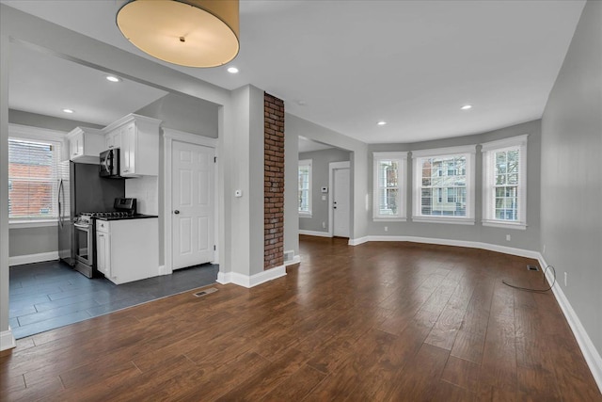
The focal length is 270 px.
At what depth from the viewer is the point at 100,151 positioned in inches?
182

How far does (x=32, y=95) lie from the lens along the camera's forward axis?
13.1 ft

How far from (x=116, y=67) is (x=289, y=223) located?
9.99 ft

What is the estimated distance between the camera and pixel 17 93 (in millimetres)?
3912

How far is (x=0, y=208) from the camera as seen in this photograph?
2.07m

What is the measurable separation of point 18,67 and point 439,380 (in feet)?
17.2

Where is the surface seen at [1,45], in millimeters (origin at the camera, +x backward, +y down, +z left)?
(-2031, -1169, 2256)

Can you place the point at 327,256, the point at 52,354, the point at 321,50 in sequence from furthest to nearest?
the point at 327,256
the point at 321,50
the point at 52,354

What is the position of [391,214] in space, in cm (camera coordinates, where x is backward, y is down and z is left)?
(-720, 35, -242)

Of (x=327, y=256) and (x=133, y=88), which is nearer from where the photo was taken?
(x=133, y=88)

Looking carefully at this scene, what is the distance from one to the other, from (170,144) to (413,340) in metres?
4.01

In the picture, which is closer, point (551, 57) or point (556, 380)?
point (556, 380)

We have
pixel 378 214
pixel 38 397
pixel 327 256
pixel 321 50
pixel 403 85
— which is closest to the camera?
pixel 38 397

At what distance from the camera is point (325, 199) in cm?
809

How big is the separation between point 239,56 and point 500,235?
607 cm

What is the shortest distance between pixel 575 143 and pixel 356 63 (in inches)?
84.9

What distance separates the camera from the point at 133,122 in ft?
12.6

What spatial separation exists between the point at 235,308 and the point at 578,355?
2.86 metres

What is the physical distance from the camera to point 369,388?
5.42 feet

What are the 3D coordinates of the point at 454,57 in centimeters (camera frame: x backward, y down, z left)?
(-283, -150, -161)

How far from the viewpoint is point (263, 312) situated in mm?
2740

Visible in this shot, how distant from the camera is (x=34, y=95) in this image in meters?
3.98

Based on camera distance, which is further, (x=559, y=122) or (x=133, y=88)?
(x=133, y=88)
